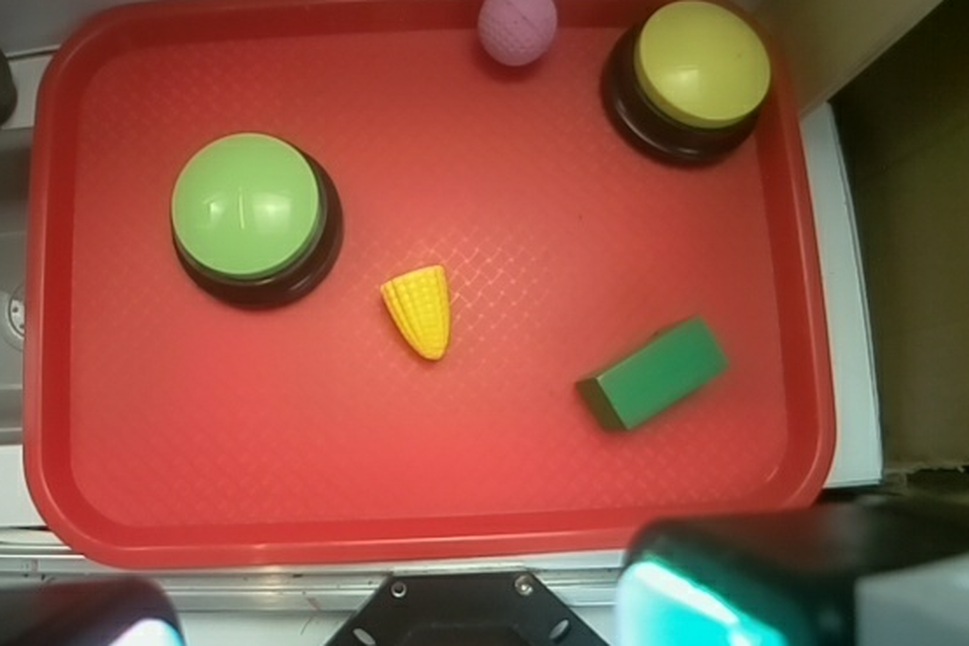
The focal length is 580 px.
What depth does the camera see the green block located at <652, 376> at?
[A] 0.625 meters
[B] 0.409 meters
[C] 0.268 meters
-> [C]
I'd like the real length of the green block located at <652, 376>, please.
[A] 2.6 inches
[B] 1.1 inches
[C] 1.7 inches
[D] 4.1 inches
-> [A]
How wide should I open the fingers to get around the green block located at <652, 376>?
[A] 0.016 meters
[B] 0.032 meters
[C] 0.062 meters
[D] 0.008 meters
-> [B]
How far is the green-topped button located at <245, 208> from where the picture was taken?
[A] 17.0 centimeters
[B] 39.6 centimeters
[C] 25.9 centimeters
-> [C]
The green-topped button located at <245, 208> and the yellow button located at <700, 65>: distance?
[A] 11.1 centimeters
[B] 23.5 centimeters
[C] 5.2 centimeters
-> [B]
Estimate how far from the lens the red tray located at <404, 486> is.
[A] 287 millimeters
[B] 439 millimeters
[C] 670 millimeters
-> [A]
